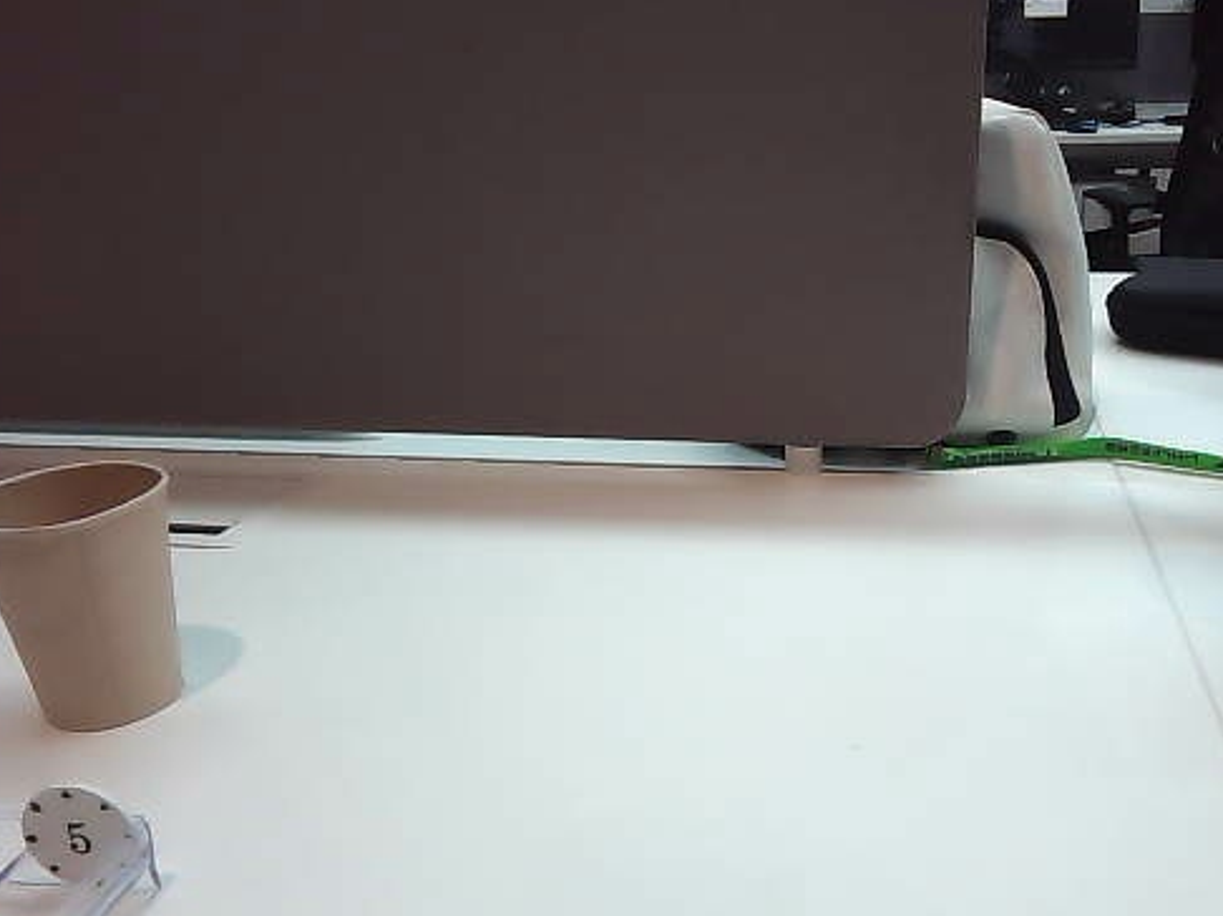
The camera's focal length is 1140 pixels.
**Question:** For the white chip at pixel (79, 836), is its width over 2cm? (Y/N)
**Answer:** Y.

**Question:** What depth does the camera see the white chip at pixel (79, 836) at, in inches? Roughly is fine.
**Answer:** 14in.

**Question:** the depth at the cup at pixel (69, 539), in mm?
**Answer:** 426mm.

